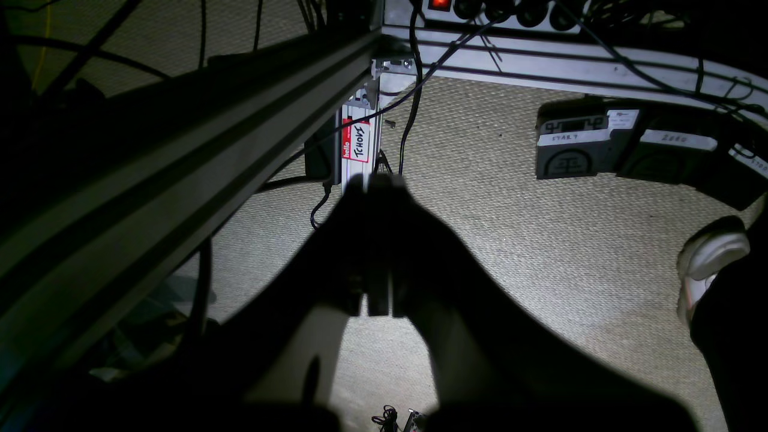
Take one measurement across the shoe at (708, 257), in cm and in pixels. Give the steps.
Real size ≈ 18.0 cm
Endpoints: (678, 296), (740, 219)
Size in the image = sqrt((740 - 678)^2 + (296 - 219)^2) = 99 px
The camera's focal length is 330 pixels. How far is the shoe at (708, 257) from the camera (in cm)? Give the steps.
Depth = focal length * real size / size in the image = 330 * 18.0 / 99 = 60.0 cm
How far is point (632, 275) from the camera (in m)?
0.668
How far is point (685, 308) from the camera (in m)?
0.637
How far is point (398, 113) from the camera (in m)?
0.580
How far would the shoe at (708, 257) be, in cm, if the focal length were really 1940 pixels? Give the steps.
Depth = focal length * real size / size in the image = 1940 * 18.0 / 99 = 352.7 cm
